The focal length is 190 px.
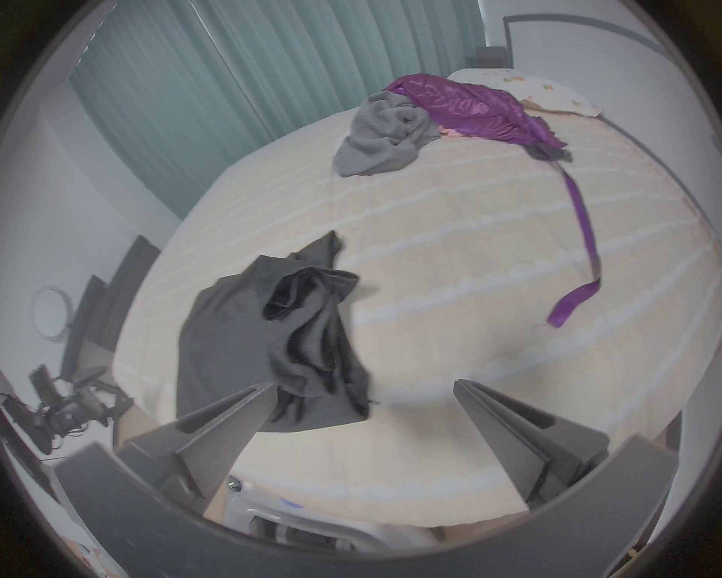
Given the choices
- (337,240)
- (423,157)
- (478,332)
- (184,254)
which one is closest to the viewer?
(478,332)

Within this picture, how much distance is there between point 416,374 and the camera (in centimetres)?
14.5

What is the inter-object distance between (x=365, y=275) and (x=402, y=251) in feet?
0.161

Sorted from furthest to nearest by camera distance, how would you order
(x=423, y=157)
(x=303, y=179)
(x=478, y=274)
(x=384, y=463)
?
(x=303, y=179) → (x=423, y=157) → (x=478, y=274) → (x=384, y=463)

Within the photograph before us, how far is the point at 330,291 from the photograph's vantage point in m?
0.189

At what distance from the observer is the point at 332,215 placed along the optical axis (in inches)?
11.39

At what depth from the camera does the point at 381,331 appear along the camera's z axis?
6.86 inches

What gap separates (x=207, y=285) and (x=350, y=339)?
1.091 feet

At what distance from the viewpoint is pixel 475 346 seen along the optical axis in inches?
5.51

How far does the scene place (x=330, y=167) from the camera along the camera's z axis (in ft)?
1.314

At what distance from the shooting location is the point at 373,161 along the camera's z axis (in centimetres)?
29.8

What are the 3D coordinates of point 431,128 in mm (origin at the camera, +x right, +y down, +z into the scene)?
(150, -337, 324)

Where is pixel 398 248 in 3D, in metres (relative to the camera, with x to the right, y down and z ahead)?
(0.043, -0.046, 0.215)

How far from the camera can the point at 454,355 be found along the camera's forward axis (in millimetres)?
143

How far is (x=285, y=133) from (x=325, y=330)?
1658mm

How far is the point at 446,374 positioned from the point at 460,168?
0.986ft

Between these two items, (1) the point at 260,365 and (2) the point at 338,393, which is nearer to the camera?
(2) the point at 338,393

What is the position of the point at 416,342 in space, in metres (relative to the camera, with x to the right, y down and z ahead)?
(0.048, 0.045, 0.158)

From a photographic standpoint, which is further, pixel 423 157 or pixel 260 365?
pixel 423 157

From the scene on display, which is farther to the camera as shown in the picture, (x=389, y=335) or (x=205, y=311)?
(x=205, y=311)

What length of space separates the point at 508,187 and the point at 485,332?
0.708 feet

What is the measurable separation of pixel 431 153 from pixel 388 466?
1.478ft

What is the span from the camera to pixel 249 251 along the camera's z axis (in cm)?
32.1
